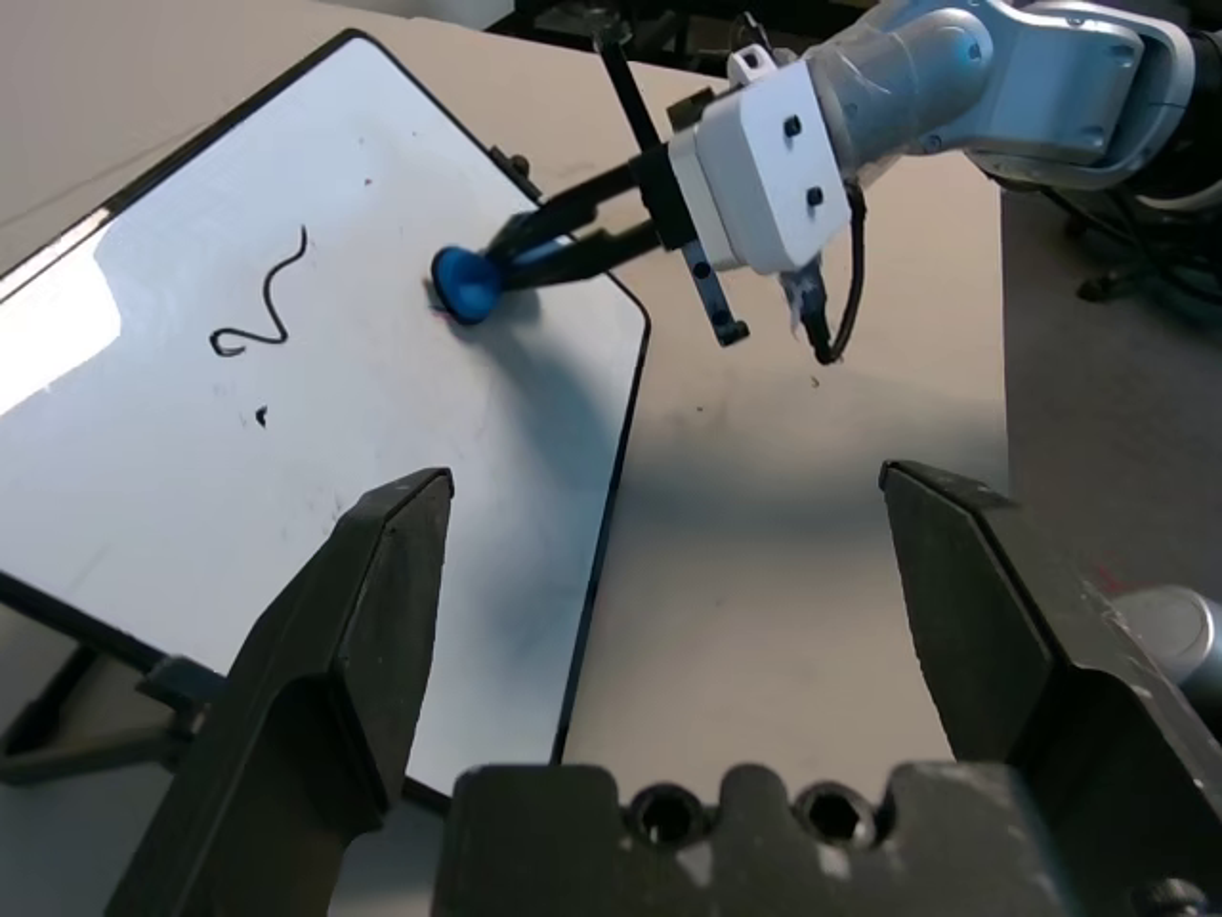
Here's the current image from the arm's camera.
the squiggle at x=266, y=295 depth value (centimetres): 10.7
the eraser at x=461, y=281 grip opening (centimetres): 1.4
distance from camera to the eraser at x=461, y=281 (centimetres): 13.6
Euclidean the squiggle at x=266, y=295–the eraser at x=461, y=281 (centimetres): 3.7
